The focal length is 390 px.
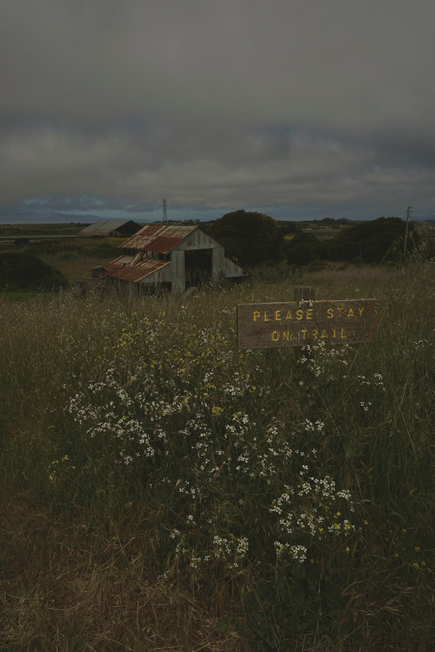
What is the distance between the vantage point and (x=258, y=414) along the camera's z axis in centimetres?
287

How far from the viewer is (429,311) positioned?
4.45 metres

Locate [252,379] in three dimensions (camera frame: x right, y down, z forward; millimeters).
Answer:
(295, 447, 3229)

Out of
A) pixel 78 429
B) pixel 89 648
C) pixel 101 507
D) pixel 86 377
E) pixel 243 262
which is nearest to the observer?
pixel 89 648

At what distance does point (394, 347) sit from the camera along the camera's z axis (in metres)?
3.43

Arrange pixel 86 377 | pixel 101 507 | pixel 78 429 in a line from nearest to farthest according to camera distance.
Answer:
pixel 101 507 → pixel 78 429 → pixel 86 377

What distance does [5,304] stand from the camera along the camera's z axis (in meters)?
9.16

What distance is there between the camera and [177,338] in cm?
393

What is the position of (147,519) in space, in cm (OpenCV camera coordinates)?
(-45, 124, 247)

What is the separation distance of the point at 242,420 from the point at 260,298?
3.18 metres

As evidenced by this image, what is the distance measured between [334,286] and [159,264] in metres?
13.3

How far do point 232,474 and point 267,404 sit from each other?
0.69 m

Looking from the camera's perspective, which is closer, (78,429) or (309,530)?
(309,530)

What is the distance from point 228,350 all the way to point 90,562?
1.98m

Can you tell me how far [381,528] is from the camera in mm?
2262

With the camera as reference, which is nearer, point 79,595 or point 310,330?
point 79,595

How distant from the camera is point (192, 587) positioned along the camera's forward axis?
83.4 inches

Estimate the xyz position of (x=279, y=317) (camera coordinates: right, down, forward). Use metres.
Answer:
(0.52, -0.07, 3.24)

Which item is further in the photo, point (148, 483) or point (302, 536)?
point (148, 483)

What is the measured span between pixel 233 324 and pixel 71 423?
6.80 ft

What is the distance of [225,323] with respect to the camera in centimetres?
461

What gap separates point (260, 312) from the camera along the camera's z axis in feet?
10.4

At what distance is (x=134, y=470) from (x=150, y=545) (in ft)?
1.78
